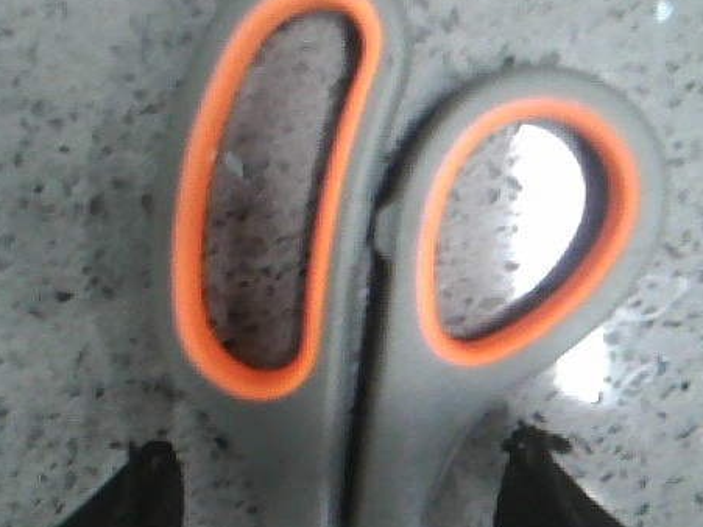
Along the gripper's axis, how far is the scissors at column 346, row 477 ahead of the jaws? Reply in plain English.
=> In the gripper's forward direction, the gap from the tips to the scissors at column 346, row 477 measures 1.2 cm.
